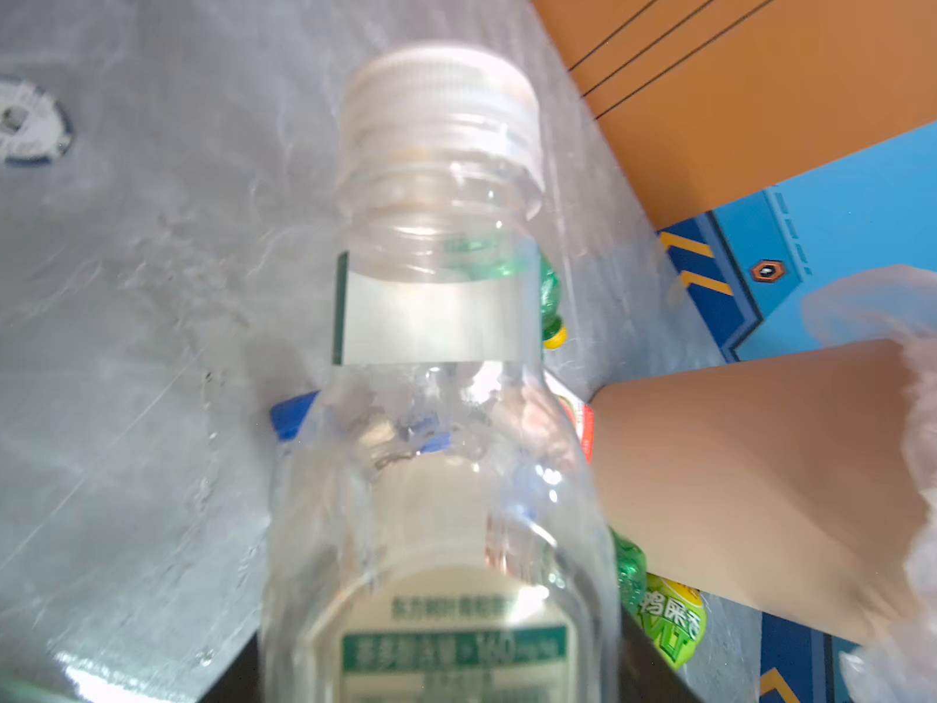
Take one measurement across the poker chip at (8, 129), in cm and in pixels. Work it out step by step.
Real size ≈ 4.3 cm
Opposite edges: (6, 164), (13, 76)
Size in the image = √((13 - 6)² + (164 - 76)²) = 88 px
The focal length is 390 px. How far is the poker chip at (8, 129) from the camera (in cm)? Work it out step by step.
Distance from the camera = focal length × real size / size in the image = 390 × 4.3 / 88 = 19.1 cm
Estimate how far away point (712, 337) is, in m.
0.756
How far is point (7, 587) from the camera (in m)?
0.168
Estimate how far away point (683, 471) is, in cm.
33.6
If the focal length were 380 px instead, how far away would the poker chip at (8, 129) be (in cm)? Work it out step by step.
Distance from the camera = focal length × real size / size in the image = 380 × 4.3 / 88 = 18.6 cm
